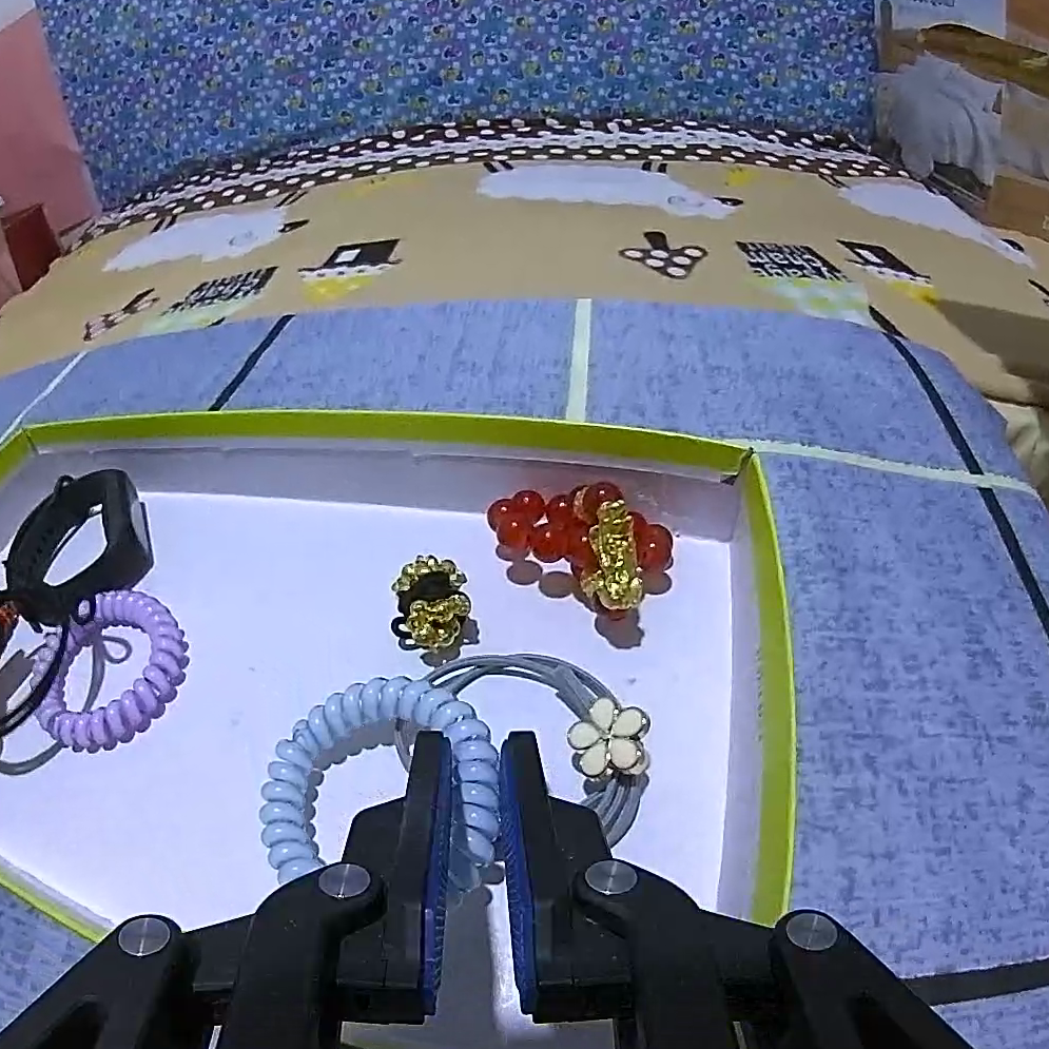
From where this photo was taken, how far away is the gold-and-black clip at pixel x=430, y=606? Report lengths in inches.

The depth is 6.1 inches.

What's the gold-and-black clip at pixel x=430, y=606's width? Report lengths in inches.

Maybe 0.7 inches.

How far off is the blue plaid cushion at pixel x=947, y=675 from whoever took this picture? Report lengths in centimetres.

Close to 13.6 centimetres.

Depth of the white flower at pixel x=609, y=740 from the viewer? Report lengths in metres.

It's about 0.126 metres away.

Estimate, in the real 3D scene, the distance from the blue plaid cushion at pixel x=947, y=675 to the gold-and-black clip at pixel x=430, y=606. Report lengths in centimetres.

Close to 13.8 centimetres.

